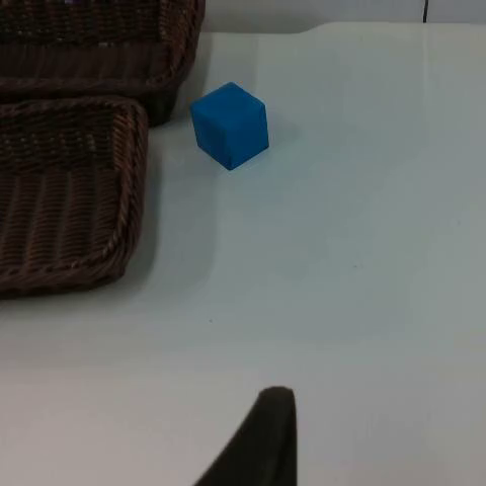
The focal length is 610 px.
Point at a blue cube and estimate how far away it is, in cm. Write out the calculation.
Pixel: (231, 125)
Edges: (211, 92), (250, 157)
Apparent span = √((250 − 211)² + (157 − 92)²) = 76 px
Real span ≈ 6.7 cm
Depth = focal length × real span / apparent span = 610 × 6.7 / 76 = 53.8 cm
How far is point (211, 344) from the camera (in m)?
0.45
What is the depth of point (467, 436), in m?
0.40
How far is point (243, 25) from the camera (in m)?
0.74
